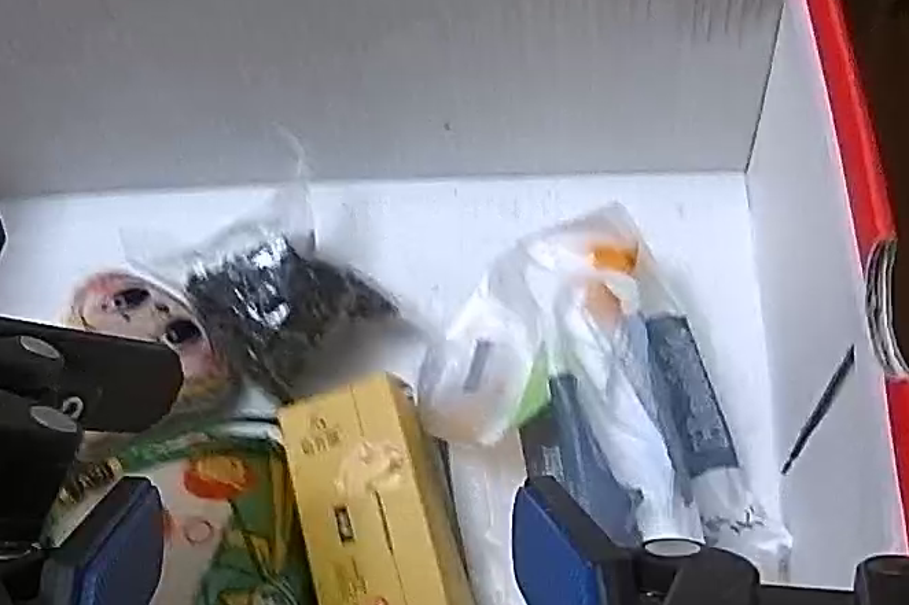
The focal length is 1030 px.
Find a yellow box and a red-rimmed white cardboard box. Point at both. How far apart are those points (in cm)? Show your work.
Yellow box: pixel (390, 582), depth ~ 22.9 cm
Red-rimmed white cardboard box: pixel (474, 73), depth ~ 28.3 cm
Offset across the image ~ 12.9 cm
Depth offset = 28.3 - 22.9 = 5.4 cm
Straight-line distance = sqrt(offset across the image**2 + depth offset**2) = sqrt(12.9**2 + 5.4**2) = 14.0 cm
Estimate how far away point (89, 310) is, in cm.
28.7
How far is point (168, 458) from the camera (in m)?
0.248
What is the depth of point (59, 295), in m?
0.329
